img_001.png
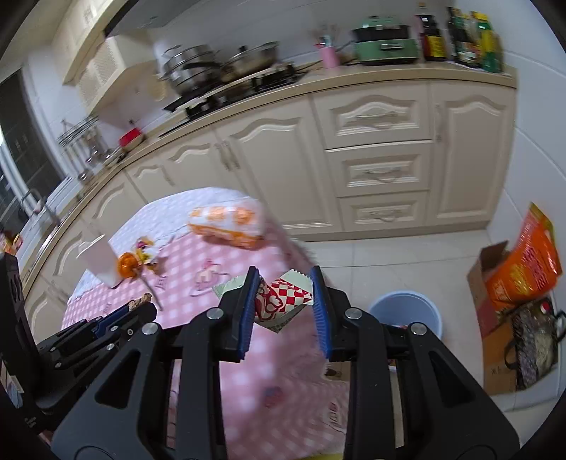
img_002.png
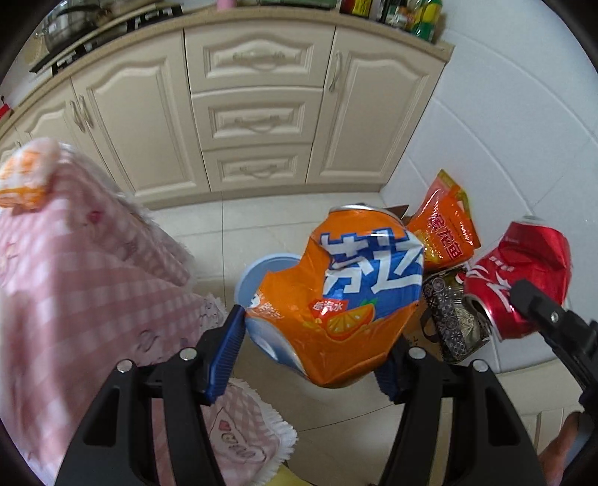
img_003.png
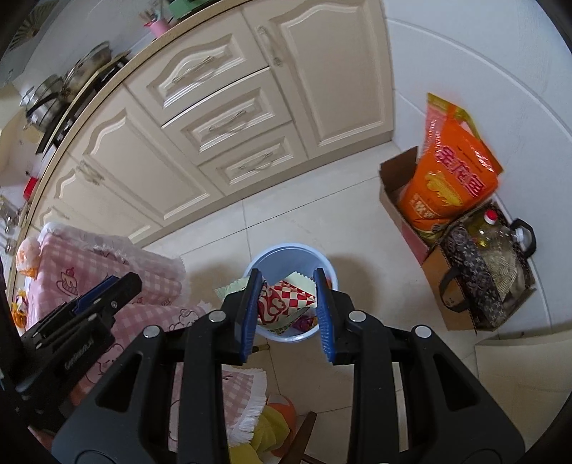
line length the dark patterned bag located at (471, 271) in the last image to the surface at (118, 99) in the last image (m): 1.057
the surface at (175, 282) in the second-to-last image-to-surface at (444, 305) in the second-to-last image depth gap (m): 0.202
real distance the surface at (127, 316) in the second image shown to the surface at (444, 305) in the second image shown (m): 0.678
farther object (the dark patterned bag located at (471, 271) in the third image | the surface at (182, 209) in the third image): surface at (182, 209) in the third image
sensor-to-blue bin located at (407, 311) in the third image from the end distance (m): 0.601
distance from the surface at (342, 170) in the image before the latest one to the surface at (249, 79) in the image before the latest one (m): 0.550
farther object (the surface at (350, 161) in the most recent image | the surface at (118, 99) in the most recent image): surface at (350, 161) in the most recent image
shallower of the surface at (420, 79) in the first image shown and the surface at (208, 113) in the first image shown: surface at (420, 79) in the first image shown
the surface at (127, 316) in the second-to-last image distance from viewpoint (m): 0.128
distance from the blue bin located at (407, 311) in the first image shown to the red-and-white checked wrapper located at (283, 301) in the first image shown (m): 0.689
